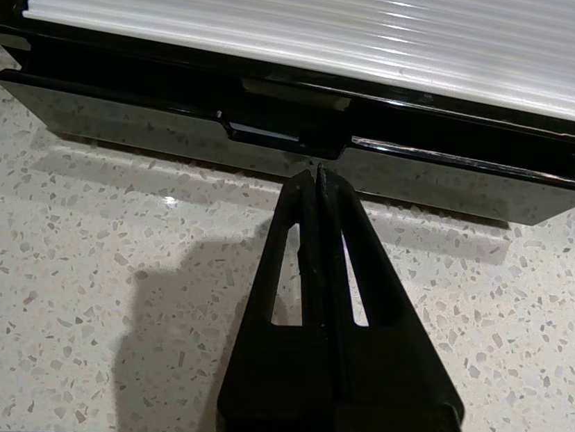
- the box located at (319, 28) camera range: 15.4 cm
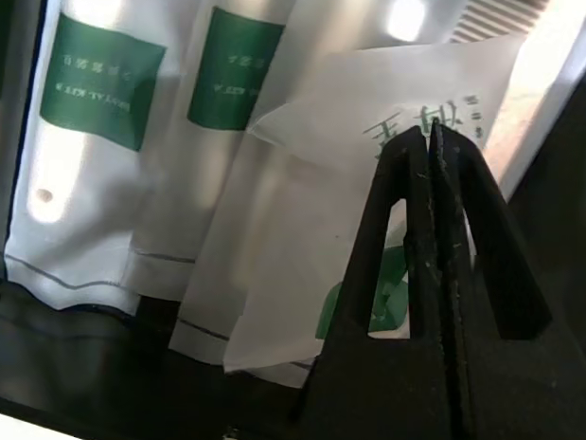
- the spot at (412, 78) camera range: 14.1 cm
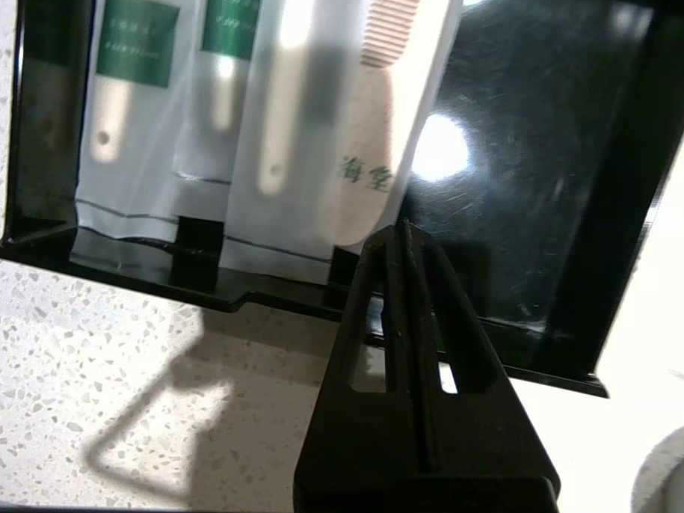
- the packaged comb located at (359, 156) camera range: 18.4 cm
